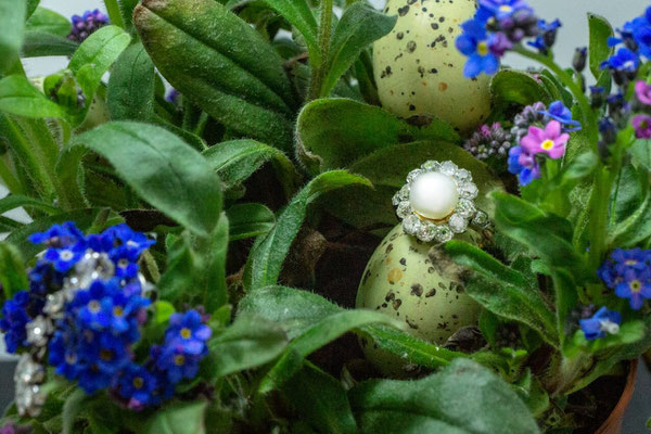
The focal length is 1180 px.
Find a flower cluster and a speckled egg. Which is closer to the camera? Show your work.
Flower cluster: at (539, 138), depth ≈ 20.2 cm
Speckled egg: at (415, 292), depth ≈ 23.1 cm
Depths: 20.2 < 23.1
Closer to the camera: flower cluster
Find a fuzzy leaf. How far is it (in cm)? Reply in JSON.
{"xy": [355, 131], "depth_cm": 25.5}
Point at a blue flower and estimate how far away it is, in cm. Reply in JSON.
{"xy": [476, 49], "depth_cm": 19.2}
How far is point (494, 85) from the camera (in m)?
0.26
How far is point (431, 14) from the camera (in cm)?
25.3
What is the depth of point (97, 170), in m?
0.26
